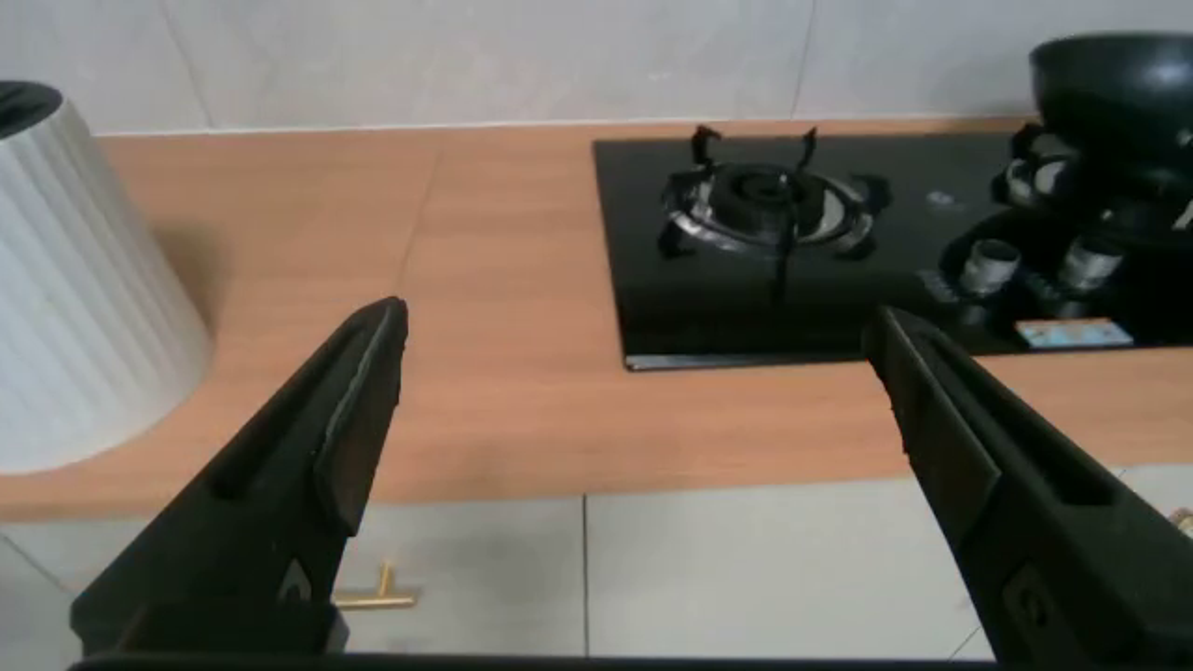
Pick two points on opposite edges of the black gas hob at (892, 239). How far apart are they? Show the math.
Actual size ≈ 47.2 cm
Edges: (609, 252), (1089, 231)
Apparent size = √((1089 - 609)² + (252 - 231)²) = 480 px
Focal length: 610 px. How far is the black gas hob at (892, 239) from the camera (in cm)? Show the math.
Distance = focal length · actual size / apparent size = 610 · 47.2 / 480 = 60.0 cm
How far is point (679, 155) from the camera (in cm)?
71.1
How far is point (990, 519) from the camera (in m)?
0.084
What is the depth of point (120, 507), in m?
0.359
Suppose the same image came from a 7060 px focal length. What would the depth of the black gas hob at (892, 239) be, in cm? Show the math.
Distance = focal length · actual size / apparent size = 7060 · 47.2 / 480 = 694.2 cm
